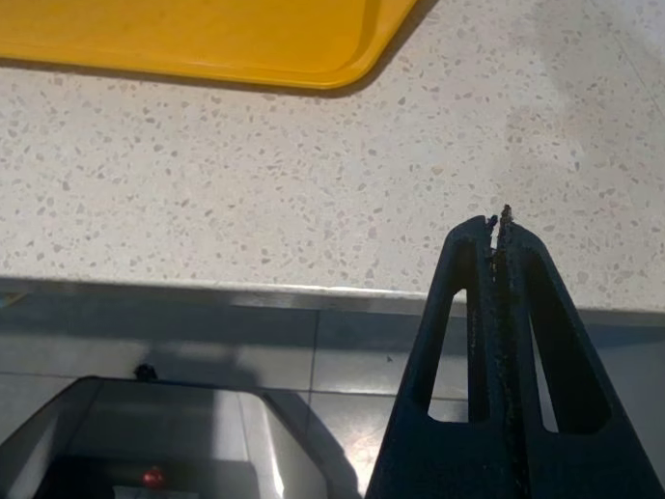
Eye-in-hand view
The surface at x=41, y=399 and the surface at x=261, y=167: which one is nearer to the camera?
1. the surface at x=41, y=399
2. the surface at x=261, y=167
2
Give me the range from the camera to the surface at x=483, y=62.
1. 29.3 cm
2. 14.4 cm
1
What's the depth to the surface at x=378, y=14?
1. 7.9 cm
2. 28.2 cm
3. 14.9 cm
2
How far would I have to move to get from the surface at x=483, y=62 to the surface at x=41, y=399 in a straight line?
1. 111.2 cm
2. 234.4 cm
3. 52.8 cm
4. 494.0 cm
1
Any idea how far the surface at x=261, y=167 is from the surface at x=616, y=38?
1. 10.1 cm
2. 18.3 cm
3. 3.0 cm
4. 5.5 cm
2
